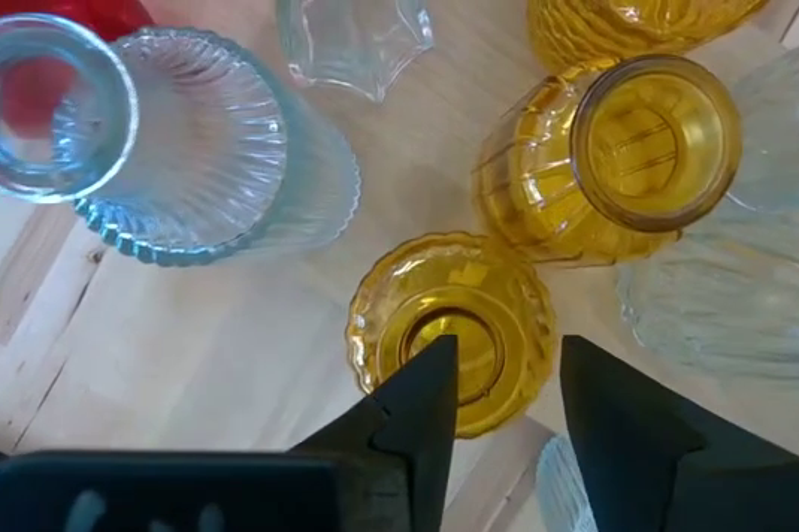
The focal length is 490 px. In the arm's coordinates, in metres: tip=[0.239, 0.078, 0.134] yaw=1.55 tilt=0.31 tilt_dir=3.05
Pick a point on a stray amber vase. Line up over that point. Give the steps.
Stray amber vase: pixel (447, 286)
Going straight down, the gripper lands at: (512, 349)
Gap right in the image ≈ -0.016 m
Gap up in the image ≈ 0.016 m
Image right, in the arm's axes = (cos(yaw), sin(yaw)) = (cos(1.55), sin(1.55)) = (0.021, 1.000)
Image up, in the arm's axes = (-sin(yaw), cos(yaw)) = (-1.000, 0.021)
Move = gap right × image right + gap up × image up = -0.016 × (0.021, 1.000) + 0.016 × (-1.000, 0.021) = (-0.016, -0.016) m
New position = tip + move = (0.239, 0.078) + (-0.016, -0.016) = (0.223, 0.062) m
Distance to move = √((-0.016)² + (-0.016)²) = 0.023 m
Lined up before the move (within 0.02 m)? 0.023 ≥ 0.02, so no
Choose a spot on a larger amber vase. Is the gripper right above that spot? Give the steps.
Larger amber vase: pixel (583, 30)
Going straight down, the gripper lands at: (512, 349)
Gap right in the image ≈ 0.025 m
Gap up in the image ≈ 0.093 m
Image right, in the arm's axes = (cos(yaw), sin(yaw)) = (cos(1.55), sin(1.55)) = (0.021, 1.000)
Image up, in the arm's axes = (-sin(yaw), cos(yaw)) = (-1.000, 0.021)
Move = gap right × image right + gap up × image up = 0.025 × (0.021, 1.000) + 0.093 × (-1.000, 0.021) = (-0.092, 0.027) m
New position = tip + move = (0.239, 0.078) + (-0.092, 0.027) = (0.147, 0.105) m
Distance to move = √((-0.092)² + 0.027²) = 0.096 m
Lined up (within 0.02 m)? 0.096 ≥ 0.02, so no
